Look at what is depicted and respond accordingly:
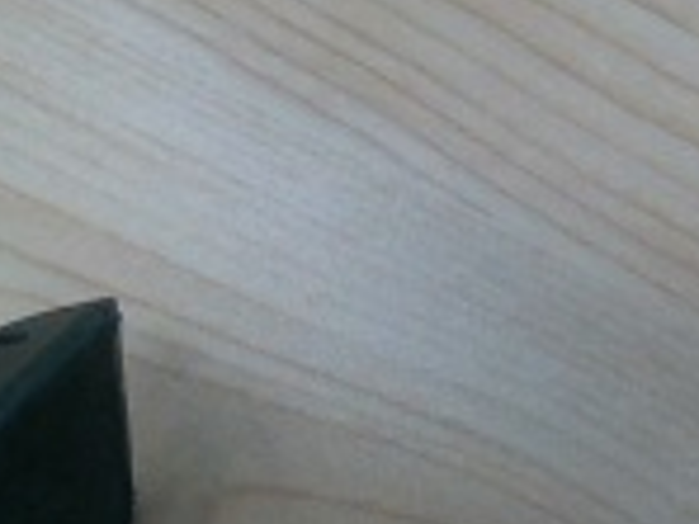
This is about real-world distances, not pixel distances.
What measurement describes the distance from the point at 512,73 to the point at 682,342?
0.041 meters

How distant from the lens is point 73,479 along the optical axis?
0.263 feet

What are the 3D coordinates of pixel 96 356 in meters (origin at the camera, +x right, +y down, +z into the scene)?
(-0.020, 0.008, 0.085)

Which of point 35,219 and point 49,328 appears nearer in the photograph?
point 49,328

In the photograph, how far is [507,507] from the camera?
0.100m

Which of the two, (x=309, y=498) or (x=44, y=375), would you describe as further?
(x=309, y=498)

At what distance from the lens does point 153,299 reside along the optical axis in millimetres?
115

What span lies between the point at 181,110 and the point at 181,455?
44 millimetres

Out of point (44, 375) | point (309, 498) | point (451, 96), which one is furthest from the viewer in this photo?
point (451, 96)

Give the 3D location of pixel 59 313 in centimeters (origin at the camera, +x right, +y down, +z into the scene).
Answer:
(-2.4, 0.4, 8.8)

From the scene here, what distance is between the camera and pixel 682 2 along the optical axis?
131 mm

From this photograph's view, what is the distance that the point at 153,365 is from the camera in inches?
4.38

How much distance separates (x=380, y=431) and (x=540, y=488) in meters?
0.017

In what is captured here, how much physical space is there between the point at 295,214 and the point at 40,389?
4.9cm

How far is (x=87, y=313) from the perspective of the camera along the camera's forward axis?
0.287ft

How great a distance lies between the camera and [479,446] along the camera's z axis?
0.339 feet

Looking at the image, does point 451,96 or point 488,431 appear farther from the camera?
point 451,96

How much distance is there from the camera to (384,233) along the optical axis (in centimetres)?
11.7

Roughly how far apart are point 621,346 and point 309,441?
0.035m

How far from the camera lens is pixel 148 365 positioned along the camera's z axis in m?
0.111

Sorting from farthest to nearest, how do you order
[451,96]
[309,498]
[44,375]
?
[451,96] > [309,498] > [44,375]

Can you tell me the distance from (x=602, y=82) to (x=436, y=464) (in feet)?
0.175

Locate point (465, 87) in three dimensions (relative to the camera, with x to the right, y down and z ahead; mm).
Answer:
(15, -21, 127)
